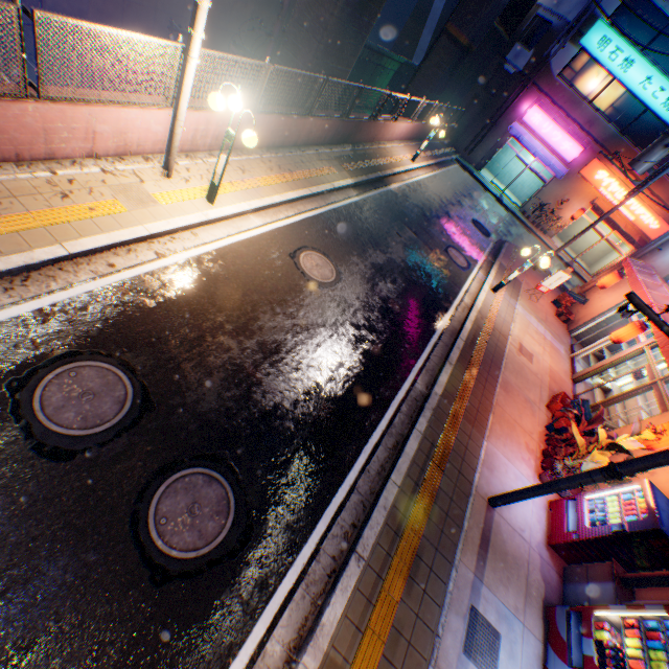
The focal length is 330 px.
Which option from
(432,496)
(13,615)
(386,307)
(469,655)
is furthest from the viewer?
(386,307)

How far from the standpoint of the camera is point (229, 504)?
4.58 m

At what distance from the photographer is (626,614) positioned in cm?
518

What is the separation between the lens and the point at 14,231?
4914mm

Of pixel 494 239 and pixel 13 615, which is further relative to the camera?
pixel 494 239

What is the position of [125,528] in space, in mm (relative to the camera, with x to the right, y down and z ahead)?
(-2424, 2254, 3889)

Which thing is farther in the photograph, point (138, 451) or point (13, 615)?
point (138, 451)

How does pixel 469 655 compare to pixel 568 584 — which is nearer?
pixel 469 655

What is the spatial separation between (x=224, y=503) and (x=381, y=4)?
52.6 ft

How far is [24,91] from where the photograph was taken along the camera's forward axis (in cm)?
489

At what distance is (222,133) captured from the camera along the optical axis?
8422 mm

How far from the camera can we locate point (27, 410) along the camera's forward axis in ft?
13.2

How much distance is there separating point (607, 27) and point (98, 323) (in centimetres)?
2998

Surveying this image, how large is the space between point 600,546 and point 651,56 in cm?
2776

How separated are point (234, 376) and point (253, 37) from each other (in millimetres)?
24017

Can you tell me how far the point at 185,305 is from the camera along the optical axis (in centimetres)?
597

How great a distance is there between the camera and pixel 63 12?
43.3ft

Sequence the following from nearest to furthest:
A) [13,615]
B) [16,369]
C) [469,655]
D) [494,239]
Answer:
[13,615]
[16,369]
[469,655]
[494,239]

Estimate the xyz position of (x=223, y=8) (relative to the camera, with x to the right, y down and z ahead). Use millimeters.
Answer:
(-5897, -17248, 17719)

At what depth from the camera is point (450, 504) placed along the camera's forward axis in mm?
6293

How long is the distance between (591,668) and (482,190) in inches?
1004

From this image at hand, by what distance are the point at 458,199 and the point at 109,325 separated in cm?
1949

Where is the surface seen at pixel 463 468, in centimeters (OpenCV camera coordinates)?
(270, 281, 701)
